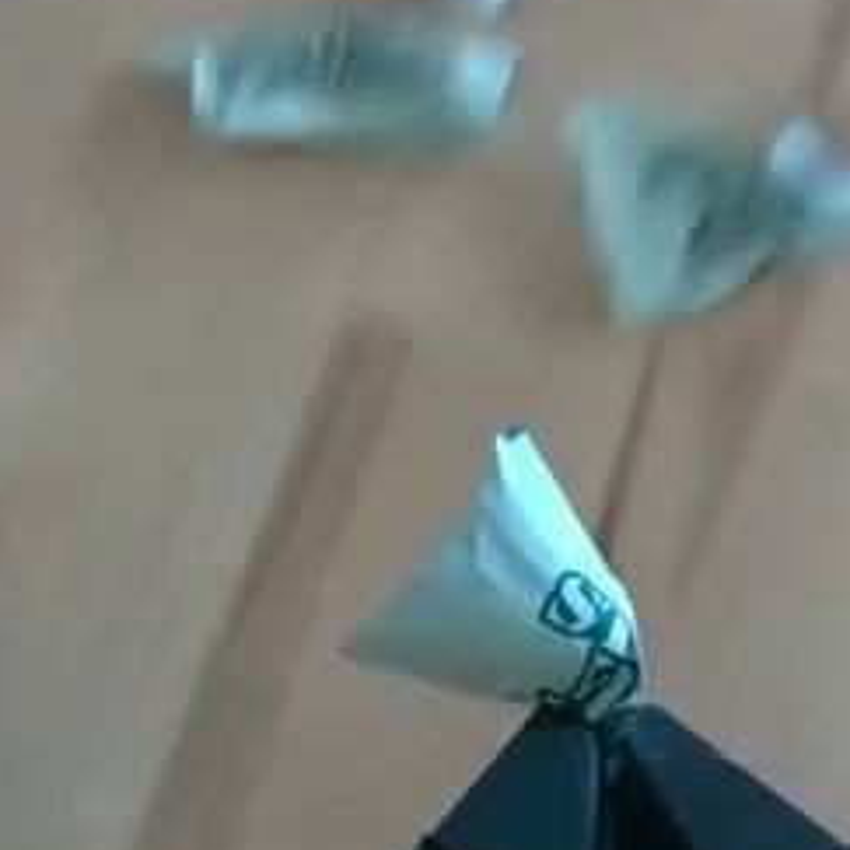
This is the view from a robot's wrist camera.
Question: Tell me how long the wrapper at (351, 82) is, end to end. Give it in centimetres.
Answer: about 5.2 centimetres

